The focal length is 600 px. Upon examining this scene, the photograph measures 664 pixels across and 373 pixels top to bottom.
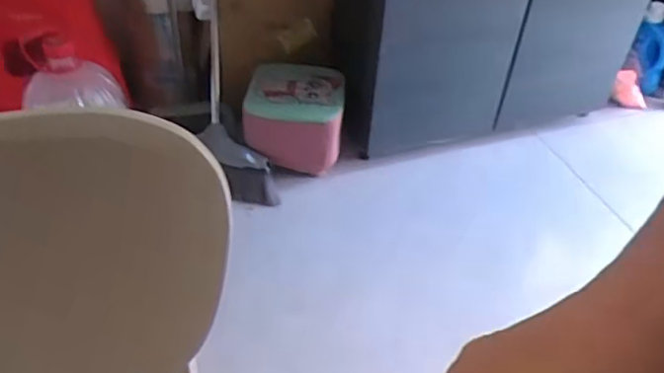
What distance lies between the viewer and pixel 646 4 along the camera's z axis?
1.691 meters

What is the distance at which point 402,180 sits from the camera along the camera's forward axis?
1.589 meters

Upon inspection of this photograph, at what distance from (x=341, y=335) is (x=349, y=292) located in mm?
109

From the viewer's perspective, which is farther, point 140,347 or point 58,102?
point 58,102

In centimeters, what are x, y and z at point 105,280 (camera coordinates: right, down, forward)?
(-19.7, 8.2, 51.9)

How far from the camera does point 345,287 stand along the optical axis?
147.1 cm

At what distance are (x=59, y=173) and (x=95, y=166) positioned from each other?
1.28 inches

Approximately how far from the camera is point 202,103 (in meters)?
1.663

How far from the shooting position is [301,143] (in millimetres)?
1522

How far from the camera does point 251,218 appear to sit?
1500mm

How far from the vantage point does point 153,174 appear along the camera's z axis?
19.01 inches

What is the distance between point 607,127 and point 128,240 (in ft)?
5.366

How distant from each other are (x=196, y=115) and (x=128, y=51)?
26.8 cm

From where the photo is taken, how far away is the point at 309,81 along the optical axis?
5.237 feet

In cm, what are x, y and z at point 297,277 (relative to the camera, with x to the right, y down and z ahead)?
(-8.3, 22.4, 146.3)

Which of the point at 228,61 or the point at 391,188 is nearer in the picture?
the point at 391,188

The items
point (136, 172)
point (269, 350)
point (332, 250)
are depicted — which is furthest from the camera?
point (332, 250)

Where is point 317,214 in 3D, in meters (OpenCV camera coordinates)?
(-0.037, 0.072, 1.532)

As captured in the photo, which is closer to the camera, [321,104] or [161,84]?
[321,104]

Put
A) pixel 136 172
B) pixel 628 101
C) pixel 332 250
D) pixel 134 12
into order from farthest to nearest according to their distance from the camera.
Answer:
pixel 628 101 > pixel 134 12 > pixel 332 250 > pixel 136 172

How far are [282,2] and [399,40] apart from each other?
0.335m

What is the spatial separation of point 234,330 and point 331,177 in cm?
46.3

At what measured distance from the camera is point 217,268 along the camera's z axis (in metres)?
0.513
